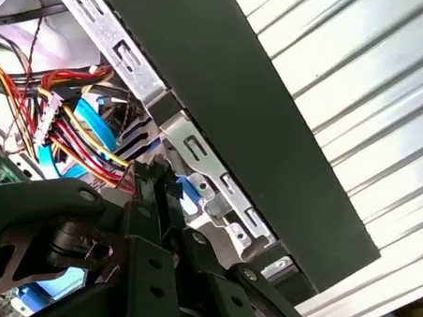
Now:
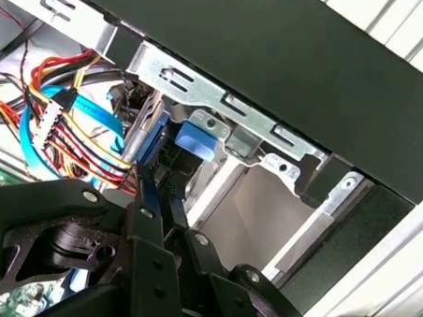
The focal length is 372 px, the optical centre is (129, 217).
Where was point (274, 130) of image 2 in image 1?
[247, 210]
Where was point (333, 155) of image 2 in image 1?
[279, 241]
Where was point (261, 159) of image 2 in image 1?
[227, 224]
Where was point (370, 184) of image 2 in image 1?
[295, 270]
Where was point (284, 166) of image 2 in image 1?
[241, 235]
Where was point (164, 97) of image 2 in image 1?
[169, 146]
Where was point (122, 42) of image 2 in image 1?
[165, 105]
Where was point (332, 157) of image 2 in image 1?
[278, 243]
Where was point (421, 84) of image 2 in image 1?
[351, 216]
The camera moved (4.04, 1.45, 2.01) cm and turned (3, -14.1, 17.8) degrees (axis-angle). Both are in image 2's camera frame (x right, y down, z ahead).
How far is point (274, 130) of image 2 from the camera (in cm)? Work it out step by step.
In image 1: (247, 210)
Lens distortion: small
Without the rotation = (247, 210) rotated by (-3, 14.1, -17.8) degrees = (351, 174)
Shift in x = 351 − 274 = 77 px
Pixels from centre = 351 − 129 = 222 px
Depth = (focal length × move right − pixels from centre × move ahead) / shift = (372 × 4.04 − 222 × 2.01) / 77 = (1502.88 − 446.22) / 77 = 1056.66 / 77 = 13.7 cm
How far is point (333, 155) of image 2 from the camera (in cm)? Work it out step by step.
In image 1: (279, 241)
Lens distortion: small
Without the rotation = (279, 241) rotated by (-3, 14.1, -17.8) degrees = (402, 196)
Shift in x = 402 − 333 = 69 px
Pixels from centre = 402 − 129 = 273 px
Depth = (focal length × move right − pixels from centre × move ahead) / shift = (372 × 4.04 − 273 × 2.01) / 69 = (1502.88 − 548.73) / 69 = 954.15 / 69 = 13.8 cm
